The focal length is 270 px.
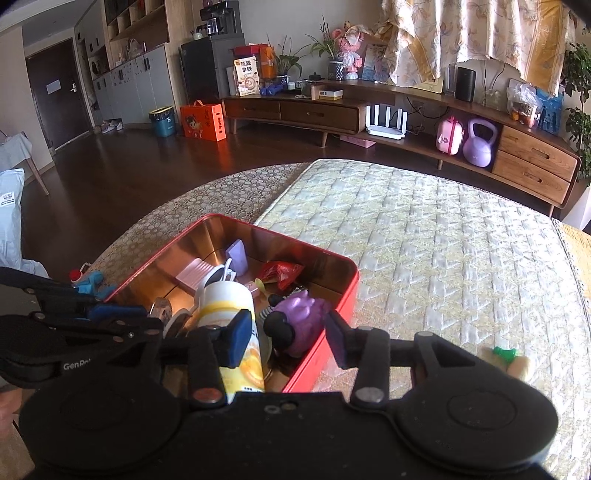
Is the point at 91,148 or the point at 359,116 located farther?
the point at 91,148

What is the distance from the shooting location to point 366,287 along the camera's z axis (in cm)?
28.8

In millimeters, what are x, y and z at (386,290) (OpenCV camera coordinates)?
(105, 42, 283)

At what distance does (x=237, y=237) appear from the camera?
30.3 centimetres

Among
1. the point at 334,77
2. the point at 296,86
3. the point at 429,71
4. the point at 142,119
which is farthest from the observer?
the point at 142,119

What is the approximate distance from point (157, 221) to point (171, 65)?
2558 millimetres

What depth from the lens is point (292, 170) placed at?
51.3 cm

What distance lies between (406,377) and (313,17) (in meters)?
2.161

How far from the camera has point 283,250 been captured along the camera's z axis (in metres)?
0.276

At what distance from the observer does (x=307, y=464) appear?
0.037 metres

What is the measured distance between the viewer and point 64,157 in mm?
2919

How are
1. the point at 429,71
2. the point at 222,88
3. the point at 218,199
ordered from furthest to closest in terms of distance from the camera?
the point at 222,88, the point at 429,71, the point at 218,199

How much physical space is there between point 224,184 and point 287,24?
1931 mm

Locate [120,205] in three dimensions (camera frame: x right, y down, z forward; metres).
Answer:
(-1.088, -0.298, 1.520)

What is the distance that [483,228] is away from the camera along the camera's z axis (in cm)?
34.7

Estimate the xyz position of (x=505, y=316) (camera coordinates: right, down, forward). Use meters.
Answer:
(0.245, 0.073, 0.235)

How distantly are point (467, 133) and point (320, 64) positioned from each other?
1.135m

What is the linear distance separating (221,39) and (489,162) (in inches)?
82.75

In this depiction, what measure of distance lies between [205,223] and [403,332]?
23.9 cm

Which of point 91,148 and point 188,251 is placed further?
point 91,148

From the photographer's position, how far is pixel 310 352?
0.173m

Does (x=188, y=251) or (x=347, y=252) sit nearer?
(x=188, y=251)

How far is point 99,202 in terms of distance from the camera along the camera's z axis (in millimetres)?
1597
